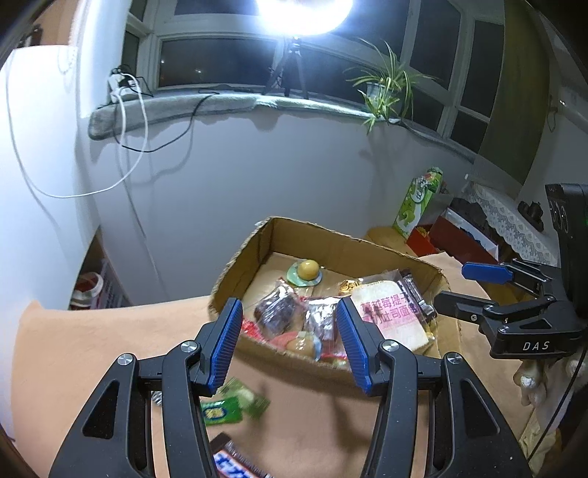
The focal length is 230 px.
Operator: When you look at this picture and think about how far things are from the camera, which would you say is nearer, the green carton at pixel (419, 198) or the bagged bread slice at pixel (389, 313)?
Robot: The bagged bread slice
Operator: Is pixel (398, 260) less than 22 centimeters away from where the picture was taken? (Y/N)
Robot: N
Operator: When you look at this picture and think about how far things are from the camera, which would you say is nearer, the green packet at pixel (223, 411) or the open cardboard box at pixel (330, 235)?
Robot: The green packet
